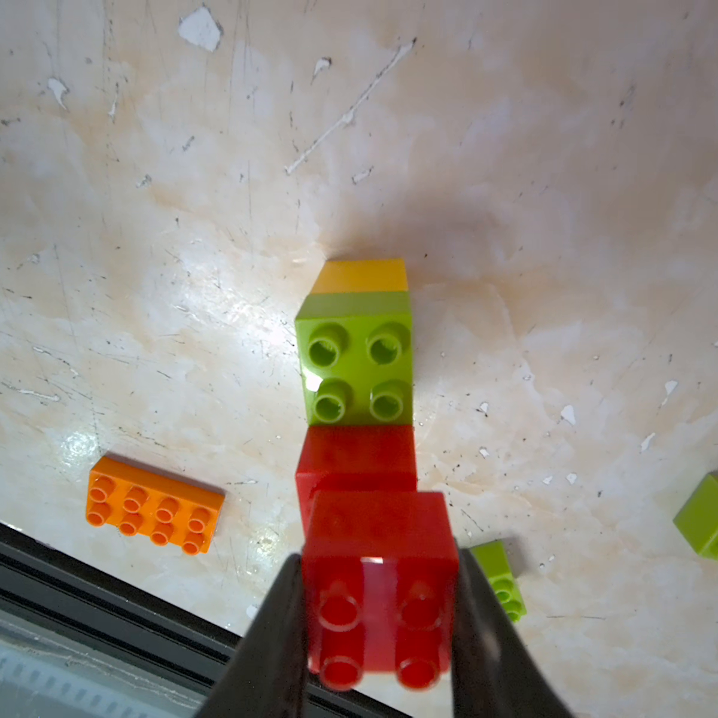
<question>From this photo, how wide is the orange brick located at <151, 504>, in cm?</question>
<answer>3.3 centimetres</answer>
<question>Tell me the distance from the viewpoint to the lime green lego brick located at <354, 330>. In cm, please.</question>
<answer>10.9 centimetres</answer>
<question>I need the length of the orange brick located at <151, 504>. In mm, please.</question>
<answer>62 millimetres</answer>
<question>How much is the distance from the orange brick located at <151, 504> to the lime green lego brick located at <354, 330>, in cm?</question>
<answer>16.0 centimetres</answer>
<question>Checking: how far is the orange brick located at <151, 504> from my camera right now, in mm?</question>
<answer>200 millimetres</answer>
